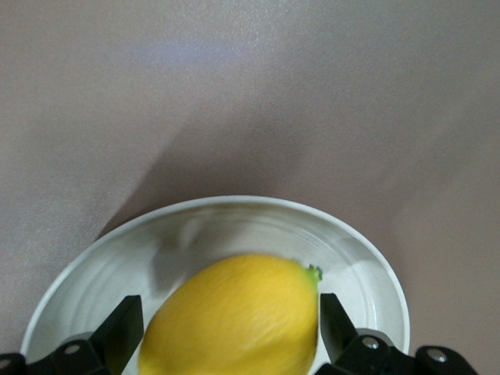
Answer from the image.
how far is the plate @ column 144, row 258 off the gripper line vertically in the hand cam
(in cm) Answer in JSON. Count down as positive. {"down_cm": -2.5}
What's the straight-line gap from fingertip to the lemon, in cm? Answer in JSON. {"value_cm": 4.5}
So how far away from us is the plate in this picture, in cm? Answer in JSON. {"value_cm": 15.5}
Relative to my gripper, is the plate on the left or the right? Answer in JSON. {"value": "left"}
